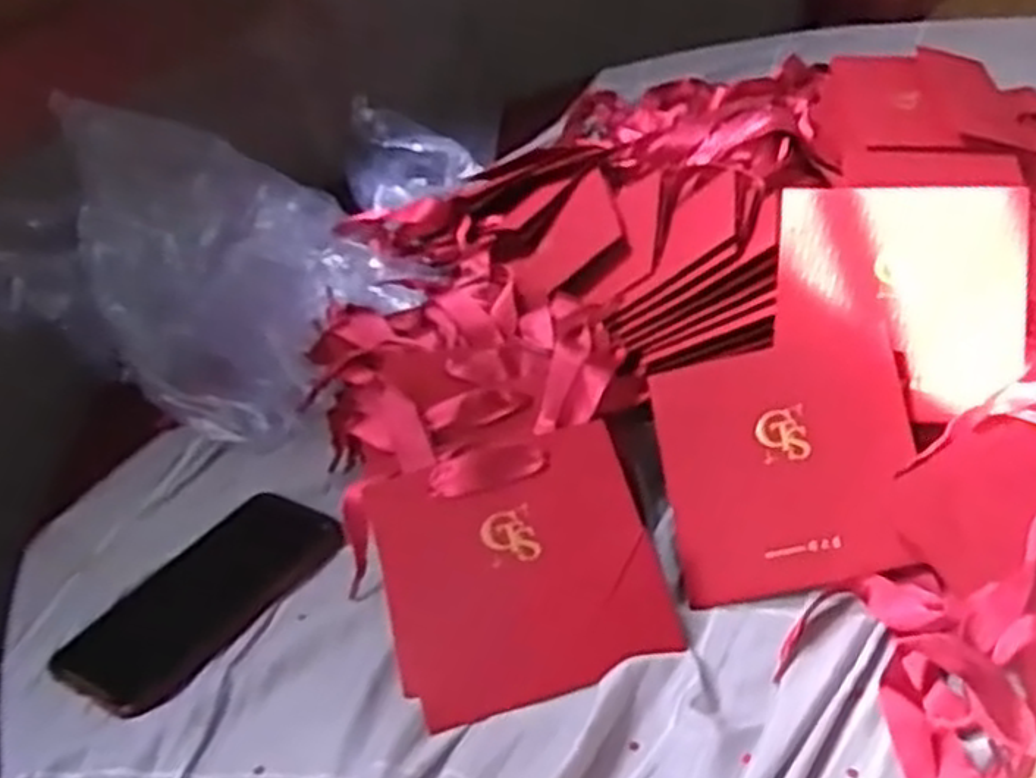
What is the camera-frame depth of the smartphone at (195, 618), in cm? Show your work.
Edge pixels: (84, 696), (313, 508)
True size across the view ≈ 17.2 cm
Size in the image = √((313 - 84)² + (696 - 508)²) = 296 px
Focal length ≈ 1020 px
Distance = focal length × true size / size in the image = 1020 × 17.2 / 296 = 59.3 cm
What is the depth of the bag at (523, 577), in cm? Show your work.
Edge pixels: (388, 616), (649, 534)
True size across the view ≈ 14.8 cm
Size in the image = √((649 - 388)² + (616 - 534)²) = 274 px
Distance = focal length × true size / size in the image = 1020 × 14.8 / 274 = 55.1 cm
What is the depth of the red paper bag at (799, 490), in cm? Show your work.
Edge pixels: (664, 487), (915, 441)
True size across the view ≈ 14.5 cm
Size in the image = √((915 - 664)² + (487 - 441)²) = 255 px
Distance = focal length × true size / size in the image = 1020 × 14.5 / 255 = 58.0 cm
